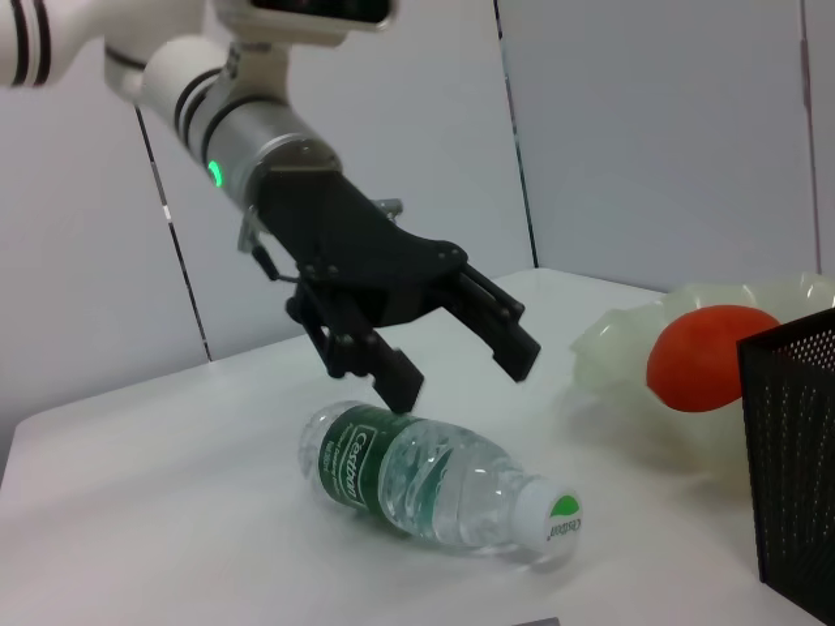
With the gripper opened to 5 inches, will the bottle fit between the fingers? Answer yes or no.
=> Yes
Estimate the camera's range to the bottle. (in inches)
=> 15.4
